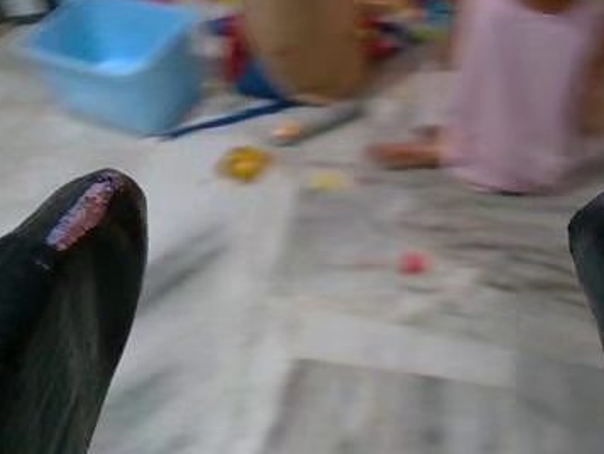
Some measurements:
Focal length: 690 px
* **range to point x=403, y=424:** 94.1 centimeters
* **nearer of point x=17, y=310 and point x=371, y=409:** point x=17, y=310
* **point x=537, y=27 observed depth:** 92.1 centimeters
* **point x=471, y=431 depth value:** 93.0 centimeters
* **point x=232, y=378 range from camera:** 100.3 centimeters
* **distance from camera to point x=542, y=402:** 94.3 centimeters
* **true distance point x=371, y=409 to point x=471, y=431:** 13.4 centimeters
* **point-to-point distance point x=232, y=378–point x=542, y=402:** 42.8 centimeters
